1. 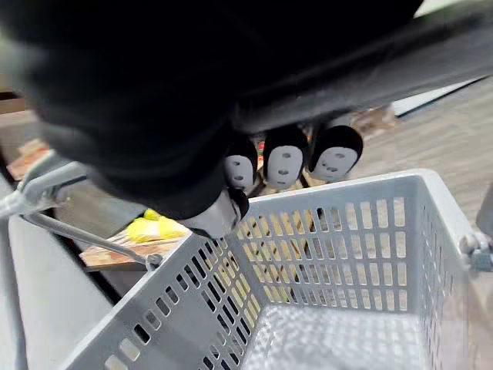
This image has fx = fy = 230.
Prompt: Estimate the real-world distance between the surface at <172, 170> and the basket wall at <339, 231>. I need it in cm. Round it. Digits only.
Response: 25

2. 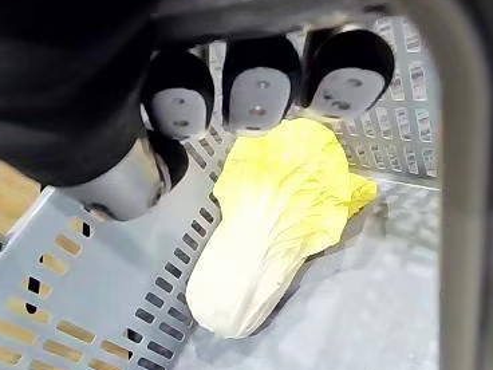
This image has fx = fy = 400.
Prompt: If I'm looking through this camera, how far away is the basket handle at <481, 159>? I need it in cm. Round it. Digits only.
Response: 6

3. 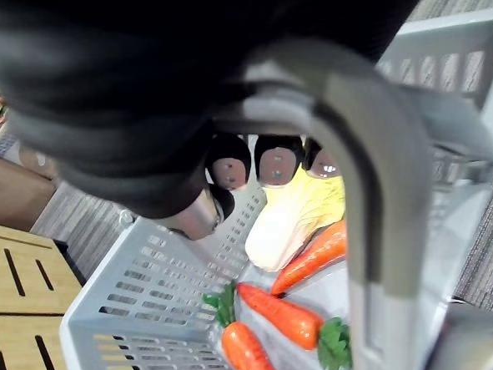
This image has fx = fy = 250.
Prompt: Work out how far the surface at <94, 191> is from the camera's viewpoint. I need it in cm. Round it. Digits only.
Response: 7

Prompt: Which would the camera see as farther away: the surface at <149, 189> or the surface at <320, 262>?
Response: surface at <320, 262>

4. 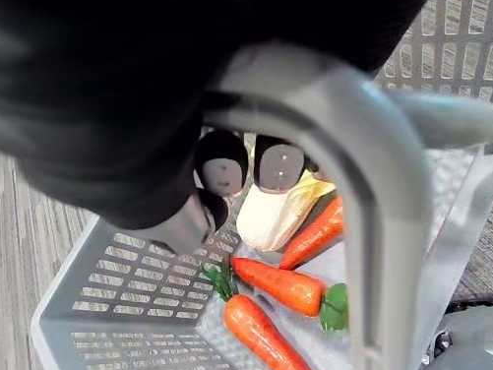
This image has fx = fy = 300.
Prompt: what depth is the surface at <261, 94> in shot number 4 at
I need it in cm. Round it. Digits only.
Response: 6

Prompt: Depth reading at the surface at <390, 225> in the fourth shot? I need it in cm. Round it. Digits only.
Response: 6

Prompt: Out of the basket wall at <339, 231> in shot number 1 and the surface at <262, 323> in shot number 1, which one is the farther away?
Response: surface at <262, 323> in shot number 1

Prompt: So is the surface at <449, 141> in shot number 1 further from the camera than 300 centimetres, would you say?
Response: No.

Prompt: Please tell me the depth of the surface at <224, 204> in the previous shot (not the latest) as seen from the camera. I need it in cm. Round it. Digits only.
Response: 11

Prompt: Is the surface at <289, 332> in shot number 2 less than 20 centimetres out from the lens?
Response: No.

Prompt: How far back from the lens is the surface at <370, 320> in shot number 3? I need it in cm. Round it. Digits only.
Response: 7

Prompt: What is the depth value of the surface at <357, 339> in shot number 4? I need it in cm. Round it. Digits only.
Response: 8

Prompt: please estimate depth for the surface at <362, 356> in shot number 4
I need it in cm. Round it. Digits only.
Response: 8

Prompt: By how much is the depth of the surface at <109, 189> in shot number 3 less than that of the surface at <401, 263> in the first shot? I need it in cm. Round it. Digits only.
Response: 20

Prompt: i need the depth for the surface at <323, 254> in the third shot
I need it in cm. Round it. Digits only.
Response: 30

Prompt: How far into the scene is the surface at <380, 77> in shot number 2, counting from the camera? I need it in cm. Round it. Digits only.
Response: 10

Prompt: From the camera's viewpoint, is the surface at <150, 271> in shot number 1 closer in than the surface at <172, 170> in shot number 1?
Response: No.

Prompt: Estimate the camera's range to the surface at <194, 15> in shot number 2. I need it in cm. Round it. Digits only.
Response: 6

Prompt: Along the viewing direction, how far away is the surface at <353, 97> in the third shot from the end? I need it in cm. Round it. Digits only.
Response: 11

